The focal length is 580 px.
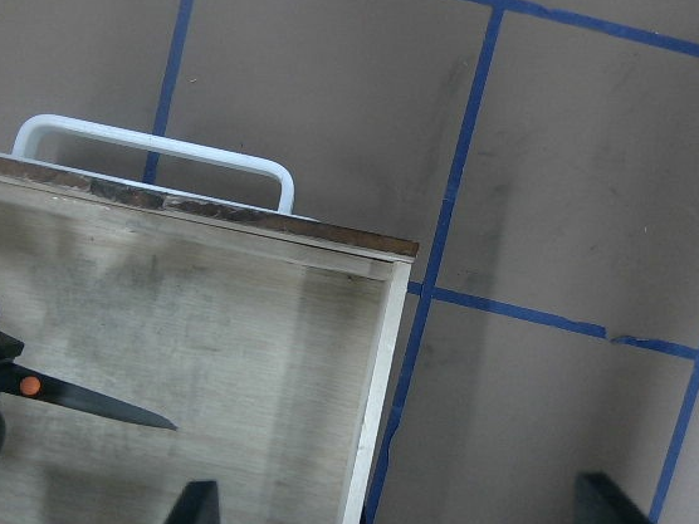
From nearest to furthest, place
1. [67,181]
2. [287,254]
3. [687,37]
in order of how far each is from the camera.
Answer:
[67,181], [287,254], [687,37]

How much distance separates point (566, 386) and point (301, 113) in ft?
1.049

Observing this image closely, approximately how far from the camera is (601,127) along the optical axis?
0.477 meters

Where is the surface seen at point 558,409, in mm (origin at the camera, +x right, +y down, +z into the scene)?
(179, 126, 493)

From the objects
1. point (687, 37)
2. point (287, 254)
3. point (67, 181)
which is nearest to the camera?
point (67, 181)

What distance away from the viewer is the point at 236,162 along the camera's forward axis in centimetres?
35.6

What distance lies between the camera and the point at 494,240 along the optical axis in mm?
484

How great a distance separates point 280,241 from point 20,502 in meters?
0.243

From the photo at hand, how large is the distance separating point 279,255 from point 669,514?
41.5 cm

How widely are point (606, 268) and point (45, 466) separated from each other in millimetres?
445

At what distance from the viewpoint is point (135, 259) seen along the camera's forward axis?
38.4 cm

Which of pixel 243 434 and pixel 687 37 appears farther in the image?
pixel 687 37

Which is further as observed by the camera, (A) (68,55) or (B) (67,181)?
(A) (68,55)

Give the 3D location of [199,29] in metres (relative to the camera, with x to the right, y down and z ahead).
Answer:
(-0.122, -0.189, 0.475)

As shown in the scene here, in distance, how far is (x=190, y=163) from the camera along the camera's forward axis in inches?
19.02

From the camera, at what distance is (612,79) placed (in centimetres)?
47.4

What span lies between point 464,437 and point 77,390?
0.309 metres

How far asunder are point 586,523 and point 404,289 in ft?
0.691

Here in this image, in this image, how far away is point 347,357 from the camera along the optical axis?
0.383 m

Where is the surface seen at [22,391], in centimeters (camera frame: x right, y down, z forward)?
(-18.6, 7.4, 33.0)

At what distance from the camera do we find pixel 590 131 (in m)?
0.477

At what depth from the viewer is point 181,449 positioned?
378 millimetres

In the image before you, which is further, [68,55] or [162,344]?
[68,55]
